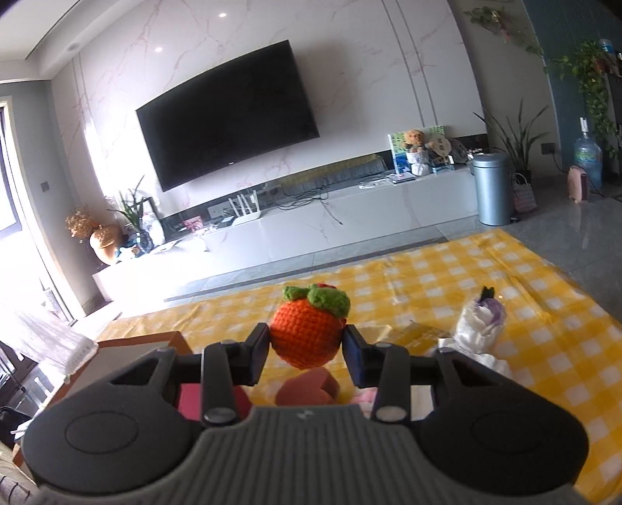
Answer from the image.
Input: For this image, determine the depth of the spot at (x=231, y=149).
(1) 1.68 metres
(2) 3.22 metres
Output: (1)
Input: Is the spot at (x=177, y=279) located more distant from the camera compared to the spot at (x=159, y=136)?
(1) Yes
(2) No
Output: (1)
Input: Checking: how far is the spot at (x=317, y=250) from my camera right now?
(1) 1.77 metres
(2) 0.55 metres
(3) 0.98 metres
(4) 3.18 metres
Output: (1)
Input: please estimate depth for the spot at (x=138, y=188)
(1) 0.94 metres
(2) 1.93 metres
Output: (2)
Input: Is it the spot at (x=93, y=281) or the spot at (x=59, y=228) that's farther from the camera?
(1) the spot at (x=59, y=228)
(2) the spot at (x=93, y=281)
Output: (2)
